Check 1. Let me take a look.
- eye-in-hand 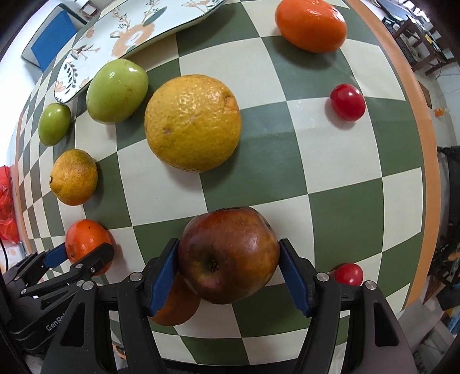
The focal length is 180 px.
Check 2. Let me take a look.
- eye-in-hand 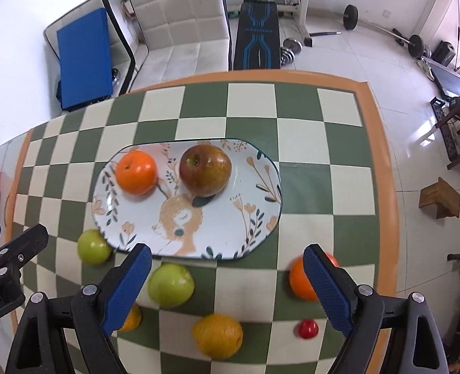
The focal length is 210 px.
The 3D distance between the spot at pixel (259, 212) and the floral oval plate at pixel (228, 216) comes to 4 cm.
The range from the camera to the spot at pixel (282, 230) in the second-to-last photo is 13 cm.
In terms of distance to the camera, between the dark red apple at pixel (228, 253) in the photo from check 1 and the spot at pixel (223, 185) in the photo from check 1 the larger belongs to the spot at pixel (223, 185) in the photo from check 1.
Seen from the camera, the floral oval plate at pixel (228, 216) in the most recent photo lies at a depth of 27 cm.
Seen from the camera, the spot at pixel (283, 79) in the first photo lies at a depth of 11 cm.
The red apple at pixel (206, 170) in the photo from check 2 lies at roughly 23 cm from the camera.
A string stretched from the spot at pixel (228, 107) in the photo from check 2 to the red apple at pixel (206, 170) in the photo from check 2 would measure 14 cm.
